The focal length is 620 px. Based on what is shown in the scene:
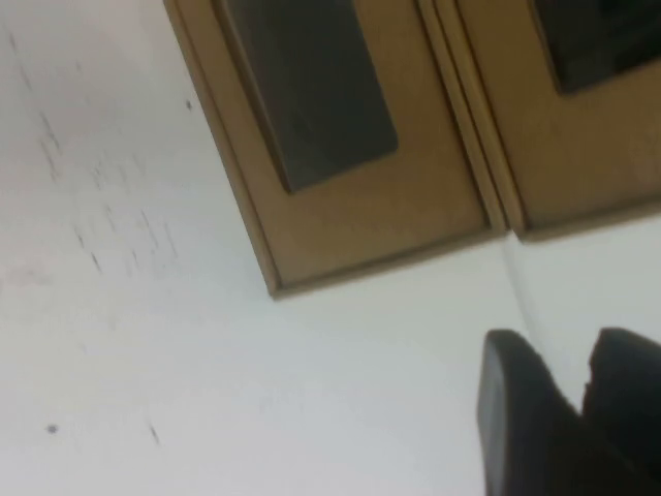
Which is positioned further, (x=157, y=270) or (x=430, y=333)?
(x=430, y=333)

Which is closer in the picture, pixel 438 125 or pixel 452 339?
pixel 438 125

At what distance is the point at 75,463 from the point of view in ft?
0.824

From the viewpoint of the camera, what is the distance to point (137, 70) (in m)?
0.326

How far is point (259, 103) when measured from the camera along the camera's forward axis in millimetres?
330

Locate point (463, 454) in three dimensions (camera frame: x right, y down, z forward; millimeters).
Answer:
(111, 157, 495)

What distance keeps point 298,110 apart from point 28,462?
0.197m

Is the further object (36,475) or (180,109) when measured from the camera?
(180,109)

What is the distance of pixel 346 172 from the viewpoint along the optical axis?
30.9 cm

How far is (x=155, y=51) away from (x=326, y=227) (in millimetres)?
133

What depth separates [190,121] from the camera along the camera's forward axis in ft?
1.134

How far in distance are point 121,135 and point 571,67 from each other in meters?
0.205

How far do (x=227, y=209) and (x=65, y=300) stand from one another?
0.112 meters

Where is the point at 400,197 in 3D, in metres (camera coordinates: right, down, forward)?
(0.037, -0.027, 0.296)

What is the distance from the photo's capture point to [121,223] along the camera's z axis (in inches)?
11.60

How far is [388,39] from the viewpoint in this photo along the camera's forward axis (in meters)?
0.276

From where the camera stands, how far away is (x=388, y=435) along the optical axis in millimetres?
423

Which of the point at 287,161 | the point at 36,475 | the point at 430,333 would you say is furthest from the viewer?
the point at 430,333

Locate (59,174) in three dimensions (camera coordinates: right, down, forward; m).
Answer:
(-0.115, -0.036, 0.276)

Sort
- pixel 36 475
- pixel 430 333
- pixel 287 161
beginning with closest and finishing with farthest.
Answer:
pixel 36 475, pixel 287 161, pixel 430 333

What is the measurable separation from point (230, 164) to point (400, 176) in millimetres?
108

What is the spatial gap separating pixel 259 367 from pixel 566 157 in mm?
190

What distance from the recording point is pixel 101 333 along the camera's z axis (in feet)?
0.896
